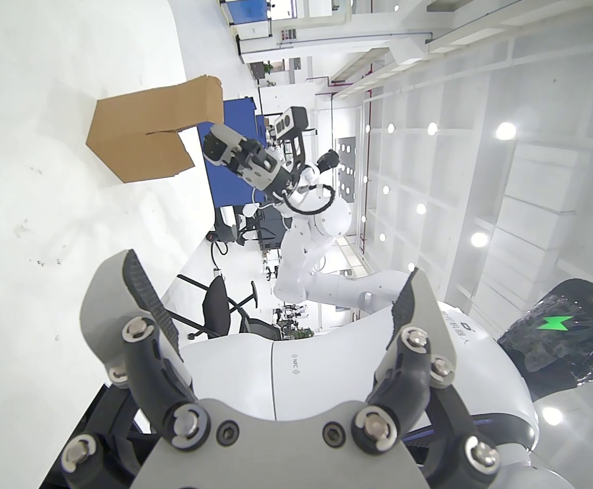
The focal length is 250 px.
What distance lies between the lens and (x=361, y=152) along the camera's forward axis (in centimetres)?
672.0

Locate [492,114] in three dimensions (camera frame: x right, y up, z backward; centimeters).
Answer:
(287.1, 190.7, -376.9)

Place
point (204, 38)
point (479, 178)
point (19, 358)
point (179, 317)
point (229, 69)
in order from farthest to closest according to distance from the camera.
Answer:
point (229, 69)
point (479, 178)
point (204, 38)
point (179, 317)
point (19, 358)

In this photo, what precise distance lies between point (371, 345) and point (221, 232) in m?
2.468

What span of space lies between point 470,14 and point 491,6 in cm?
39.9

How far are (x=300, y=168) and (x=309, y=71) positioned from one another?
709.0cm

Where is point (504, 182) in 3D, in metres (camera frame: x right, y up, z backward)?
(3.243, 0.971, -4.002)

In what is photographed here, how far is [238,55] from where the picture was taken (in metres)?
5.698

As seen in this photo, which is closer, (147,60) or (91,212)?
(91,212)

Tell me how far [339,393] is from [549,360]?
38.7 centimetres

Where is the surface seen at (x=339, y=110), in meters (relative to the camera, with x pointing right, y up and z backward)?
(1.063, 3.342, -6.452)

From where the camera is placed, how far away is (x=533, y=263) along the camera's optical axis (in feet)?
11.604

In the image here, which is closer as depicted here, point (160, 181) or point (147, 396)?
point (147, 396)

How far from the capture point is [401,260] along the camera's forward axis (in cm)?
594.3

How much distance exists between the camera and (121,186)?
356 mm

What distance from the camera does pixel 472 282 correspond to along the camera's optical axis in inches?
176.25

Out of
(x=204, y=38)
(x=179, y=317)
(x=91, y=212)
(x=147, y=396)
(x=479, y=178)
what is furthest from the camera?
(x=479, y=178)

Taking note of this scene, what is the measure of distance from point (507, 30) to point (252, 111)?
4.054m

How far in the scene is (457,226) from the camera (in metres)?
4.430

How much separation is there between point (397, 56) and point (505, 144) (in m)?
2.407

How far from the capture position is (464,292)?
449.2 cm

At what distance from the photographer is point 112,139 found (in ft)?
0.946

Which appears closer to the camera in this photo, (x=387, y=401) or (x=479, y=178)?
(x=387, y=401)
